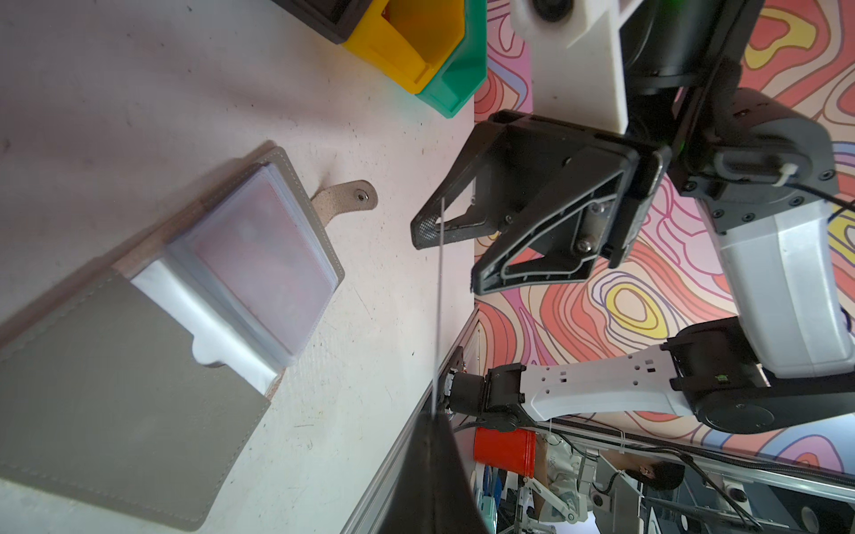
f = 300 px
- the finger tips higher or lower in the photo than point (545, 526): Higher.
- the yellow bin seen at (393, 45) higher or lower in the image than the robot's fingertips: Higher.
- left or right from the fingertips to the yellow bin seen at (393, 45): Left.
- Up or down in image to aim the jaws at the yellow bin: Up.
